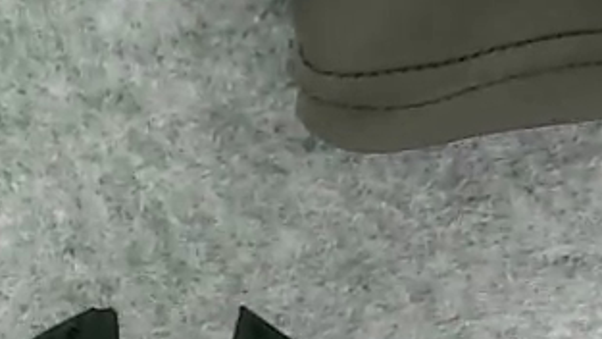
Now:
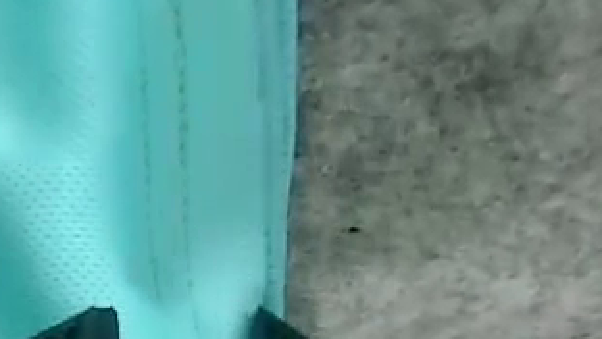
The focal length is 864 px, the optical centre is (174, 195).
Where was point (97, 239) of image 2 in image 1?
out of view
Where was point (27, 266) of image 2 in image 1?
out of view
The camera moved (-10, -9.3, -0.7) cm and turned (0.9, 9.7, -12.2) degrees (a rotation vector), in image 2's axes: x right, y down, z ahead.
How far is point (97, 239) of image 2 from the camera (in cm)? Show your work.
Match in image 1: out of view, so can't triangulate
Depth by eye ~ 12.0 cm
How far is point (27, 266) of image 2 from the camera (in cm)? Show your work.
Match in image 1: out of view, so can't triangulate
Depth by eye ~ 12.2 cm
